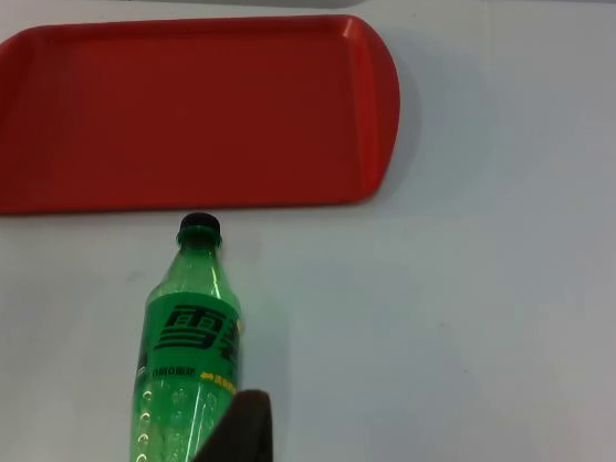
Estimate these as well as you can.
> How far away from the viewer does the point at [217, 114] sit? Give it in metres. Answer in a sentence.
From the viewpoint of this photo, the point at [217, 114] is 0.615 m away.
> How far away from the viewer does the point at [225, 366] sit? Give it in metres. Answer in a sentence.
From the viewpoint of this photo, the point at [225, 366] is 0.390 m away.
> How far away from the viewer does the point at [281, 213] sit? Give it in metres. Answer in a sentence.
From the viewpoint of this photo, the point at [281, 213] is 0.532 m away.
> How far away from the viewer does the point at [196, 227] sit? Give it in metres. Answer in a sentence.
From the viewpoint of this photo, the point at [196, 227] is 0.468 m away.
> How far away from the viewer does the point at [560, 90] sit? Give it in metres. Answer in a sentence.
From the viewpoint of this photo, the point at [560, 90] is 0.624 m away.
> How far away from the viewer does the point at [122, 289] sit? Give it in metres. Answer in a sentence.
From the viewpoint of this photo, the point at [122, 289] is 0.487 m away.
